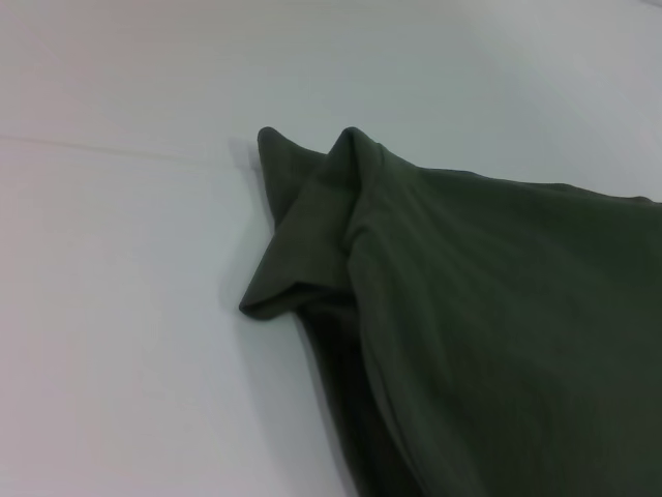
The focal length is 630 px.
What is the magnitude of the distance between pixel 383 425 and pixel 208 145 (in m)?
0.175

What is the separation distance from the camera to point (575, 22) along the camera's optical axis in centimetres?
75.5

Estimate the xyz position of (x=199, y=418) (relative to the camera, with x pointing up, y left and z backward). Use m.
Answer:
(-0.054, 0.041, -0.206)

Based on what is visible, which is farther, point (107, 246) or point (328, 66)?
point (328, 66)

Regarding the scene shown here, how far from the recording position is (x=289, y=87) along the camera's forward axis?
40.6 cm

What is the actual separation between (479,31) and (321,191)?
0.401 metres

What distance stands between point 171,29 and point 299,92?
0.097m

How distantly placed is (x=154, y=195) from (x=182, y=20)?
20.3cm

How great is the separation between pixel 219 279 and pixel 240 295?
0.012 metres

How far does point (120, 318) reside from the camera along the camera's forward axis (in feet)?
0.743

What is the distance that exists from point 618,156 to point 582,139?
0.029 meters

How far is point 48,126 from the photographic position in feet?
0.981

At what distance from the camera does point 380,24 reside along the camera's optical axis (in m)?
0.551

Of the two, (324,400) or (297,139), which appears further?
(297,139)

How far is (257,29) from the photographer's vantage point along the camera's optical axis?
1.515ft

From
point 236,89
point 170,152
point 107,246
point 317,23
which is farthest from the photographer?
point 317,23

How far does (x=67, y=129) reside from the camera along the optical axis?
0.301 m

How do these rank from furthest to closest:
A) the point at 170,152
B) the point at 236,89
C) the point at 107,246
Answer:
the point at 236,89, the point at 170,152, the point at 107,246

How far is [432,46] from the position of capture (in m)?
0.547

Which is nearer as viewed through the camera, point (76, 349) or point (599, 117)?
point (76, 349)

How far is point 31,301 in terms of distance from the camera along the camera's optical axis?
22.1cm

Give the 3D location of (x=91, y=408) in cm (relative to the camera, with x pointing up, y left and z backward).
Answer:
(-4.8, 7.2, -19.6)

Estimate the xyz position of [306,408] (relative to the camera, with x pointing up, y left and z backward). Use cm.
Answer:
(-5.5, 0.6, -22.1)
